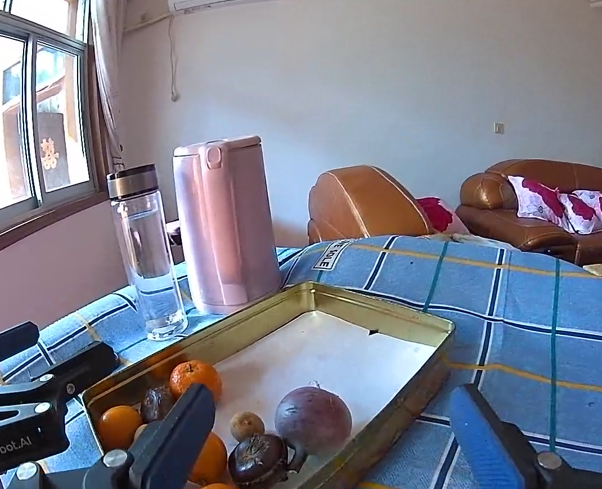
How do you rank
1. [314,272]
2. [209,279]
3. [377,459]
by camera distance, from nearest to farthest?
[377,459] < [209,279] < [314,272]

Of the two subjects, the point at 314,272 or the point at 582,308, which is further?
the point at 314,272

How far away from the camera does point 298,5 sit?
2129mm

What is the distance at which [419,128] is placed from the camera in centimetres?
244.1

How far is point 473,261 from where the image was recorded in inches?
15.72

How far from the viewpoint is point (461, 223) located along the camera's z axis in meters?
1.906

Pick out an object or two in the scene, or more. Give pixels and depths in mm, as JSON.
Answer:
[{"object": "dark fruit", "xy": [259, 460], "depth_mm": 180}, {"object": "purple fruit", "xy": [314, 420], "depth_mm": 195}]

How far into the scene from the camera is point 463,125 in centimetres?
243.8

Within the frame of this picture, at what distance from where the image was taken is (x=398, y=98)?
237.3cm

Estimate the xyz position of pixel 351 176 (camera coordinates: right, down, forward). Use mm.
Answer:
(218, -298, 1484)

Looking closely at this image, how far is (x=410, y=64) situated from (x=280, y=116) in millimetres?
1064

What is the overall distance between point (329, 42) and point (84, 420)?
2612 mm

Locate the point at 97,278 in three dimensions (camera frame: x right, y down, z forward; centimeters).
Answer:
(-115.4, 14.9, 170.1)

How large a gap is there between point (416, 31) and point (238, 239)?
265.6cm

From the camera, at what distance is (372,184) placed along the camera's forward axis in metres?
1.413

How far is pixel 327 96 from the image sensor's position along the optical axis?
235.3 centimetres

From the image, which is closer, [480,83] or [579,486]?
[579,486]

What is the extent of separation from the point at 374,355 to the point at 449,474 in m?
0.148
